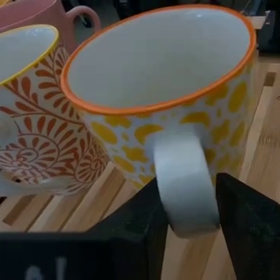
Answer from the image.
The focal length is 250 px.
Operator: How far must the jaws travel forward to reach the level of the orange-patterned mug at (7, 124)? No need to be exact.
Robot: 3cm
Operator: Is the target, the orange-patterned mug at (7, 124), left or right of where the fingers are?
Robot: left
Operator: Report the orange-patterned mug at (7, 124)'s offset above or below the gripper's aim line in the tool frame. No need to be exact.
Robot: up by 2cm
